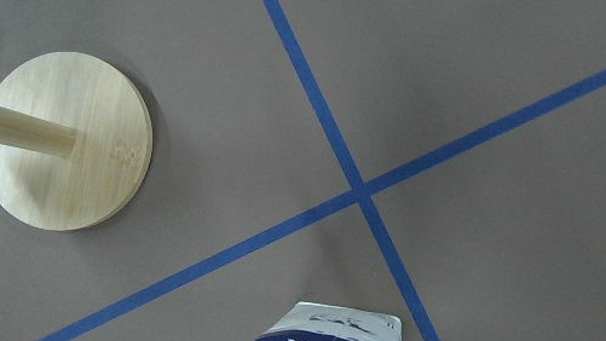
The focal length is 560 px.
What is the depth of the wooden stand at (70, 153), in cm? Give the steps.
Actual size ≈ 12.5 cm
Opposite edges: (26, 63), (103, 219)
Size in pixels = √((103 − 26)² + (219 − 63)²) = 174 px
Distance = focal length × actual size ÷ size in pixels = 560 × 12.5 ÷ 174 = 40.2 cm
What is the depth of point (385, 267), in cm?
38.7
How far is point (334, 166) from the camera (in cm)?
39.2
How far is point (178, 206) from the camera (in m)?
0.40
